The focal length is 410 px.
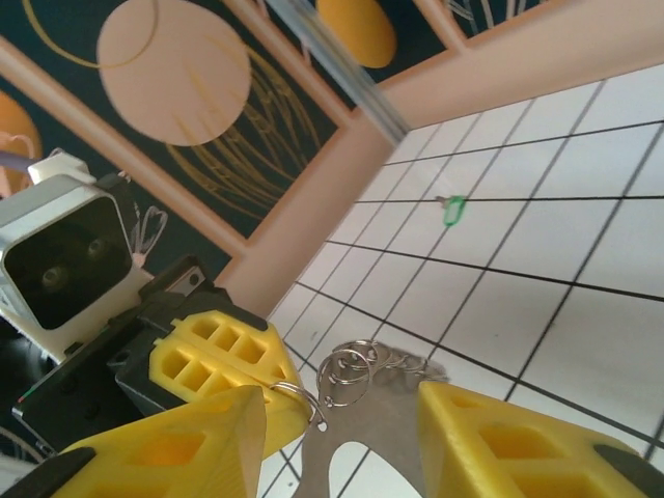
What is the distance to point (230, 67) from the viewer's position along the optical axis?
757 millimetres

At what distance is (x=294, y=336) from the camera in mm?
656

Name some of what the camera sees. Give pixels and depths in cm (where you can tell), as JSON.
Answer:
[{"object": "cut-out", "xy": [379, 446]}, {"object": "keyring", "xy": [311, 399]}, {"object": "keys", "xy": [453, 213], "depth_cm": 55.1}]

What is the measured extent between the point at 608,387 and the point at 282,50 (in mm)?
764

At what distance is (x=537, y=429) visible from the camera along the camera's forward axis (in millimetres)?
68

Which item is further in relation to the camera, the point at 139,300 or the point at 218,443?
the point at 139,300

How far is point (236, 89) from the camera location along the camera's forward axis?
0.765 meters

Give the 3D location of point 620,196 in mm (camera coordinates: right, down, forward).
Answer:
(272, -53, 382)

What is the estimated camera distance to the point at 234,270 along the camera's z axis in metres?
0.790

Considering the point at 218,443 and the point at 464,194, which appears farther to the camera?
the point at 464,194

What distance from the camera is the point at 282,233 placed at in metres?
0.824

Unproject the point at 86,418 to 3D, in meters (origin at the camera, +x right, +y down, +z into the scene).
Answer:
(-0.095, 0.064, 0.158)

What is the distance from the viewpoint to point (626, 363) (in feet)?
0.945

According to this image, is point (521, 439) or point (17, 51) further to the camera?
point (17, 51)

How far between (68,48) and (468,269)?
691 mm

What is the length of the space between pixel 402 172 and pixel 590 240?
1.394 ft

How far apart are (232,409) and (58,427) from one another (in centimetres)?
11.5

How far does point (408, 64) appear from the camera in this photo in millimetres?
743
